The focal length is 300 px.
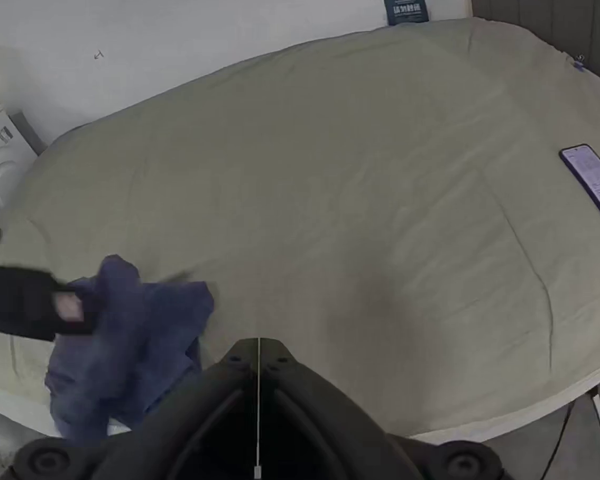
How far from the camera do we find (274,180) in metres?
0.471

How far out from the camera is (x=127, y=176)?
23.70 inches

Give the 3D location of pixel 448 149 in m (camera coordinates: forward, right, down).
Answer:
(0.426, 0.236, -0.135)

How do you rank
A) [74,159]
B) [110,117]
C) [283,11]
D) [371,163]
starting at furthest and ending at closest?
[110,117] > [283,11] > [74,159] > [371,163]

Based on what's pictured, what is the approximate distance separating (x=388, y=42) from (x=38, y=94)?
62.41 inches

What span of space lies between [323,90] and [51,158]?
3.636 ft

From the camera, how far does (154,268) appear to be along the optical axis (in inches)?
16.07

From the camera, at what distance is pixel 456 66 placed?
573mm

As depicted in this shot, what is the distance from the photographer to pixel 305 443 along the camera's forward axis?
6.9 cm

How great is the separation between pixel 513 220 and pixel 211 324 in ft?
1.295

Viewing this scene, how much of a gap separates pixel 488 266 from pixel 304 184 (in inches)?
10.98

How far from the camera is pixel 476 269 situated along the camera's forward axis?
30.6 centimetres

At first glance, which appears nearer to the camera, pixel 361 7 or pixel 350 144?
pixel 350 144

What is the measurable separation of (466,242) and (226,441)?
340 millimetres

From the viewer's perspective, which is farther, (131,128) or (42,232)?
(131,128)

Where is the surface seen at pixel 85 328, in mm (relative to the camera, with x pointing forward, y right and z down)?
(202, -175, 79)

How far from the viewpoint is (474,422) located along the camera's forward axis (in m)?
0.217

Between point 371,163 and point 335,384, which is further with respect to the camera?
point 371,163

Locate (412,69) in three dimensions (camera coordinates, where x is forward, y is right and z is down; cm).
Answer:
(60.8, 27.9, -39.2)

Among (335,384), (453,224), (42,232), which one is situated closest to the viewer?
(335,384)

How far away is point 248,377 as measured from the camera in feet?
0.283

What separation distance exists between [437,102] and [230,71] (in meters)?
0.736

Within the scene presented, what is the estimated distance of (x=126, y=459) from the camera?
45 mm
